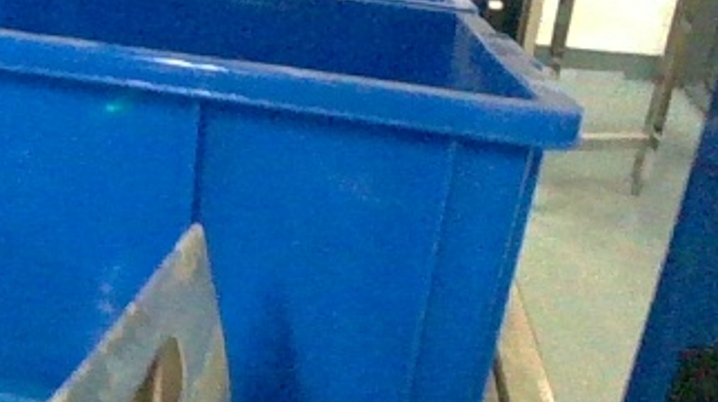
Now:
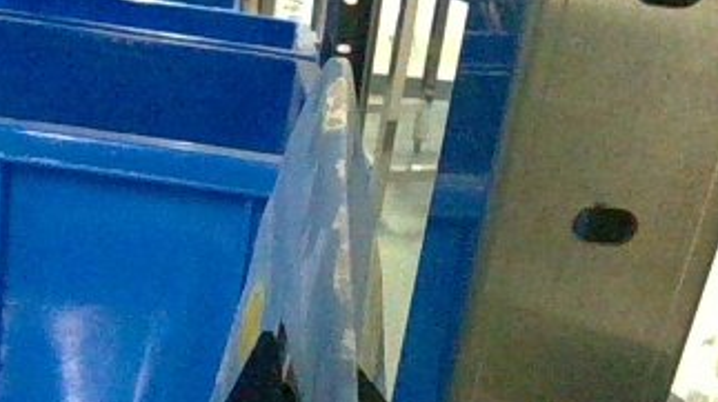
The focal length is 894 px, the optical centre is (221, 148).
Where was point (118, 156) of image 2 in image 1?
[319, 92]
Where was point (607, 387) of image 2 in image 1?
out of view
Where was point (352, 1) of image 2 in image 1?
out of view
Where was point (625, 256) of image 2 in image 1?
out of view
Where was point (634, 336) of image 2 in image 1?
out of view
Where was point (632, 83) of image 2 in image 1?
out of view
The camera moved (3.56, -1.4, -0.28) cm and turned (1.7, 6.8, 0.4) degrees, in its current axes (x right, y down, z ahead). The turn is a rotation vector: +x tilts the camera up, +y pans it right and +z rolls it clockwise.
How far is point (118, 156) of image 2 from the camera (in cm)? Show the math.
Same point in image 1: (319, 92)
Lens distortion: small
Corrected for the turn = (319, 92) rotated by (-1.7, -6.8, -0.4) degrees = (212, 119)
Parallax in x = 212 - 118 = 94 px
Pixels from centre = 212 - 221 = -9 px
Depth = (focal length · move right - pixels from centre · move ahead) / parallax = (894 · 3.56 - (-9) · (-0.28)) / 94 = (3182.64 - 2.52) / 94 = 3180.12 / 94 = 33.8 cm
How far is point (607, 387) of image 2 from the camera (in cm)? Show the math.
Same point in image 1: out of view, so can't triangulate
Depth by eye ≈ 19.3 cm
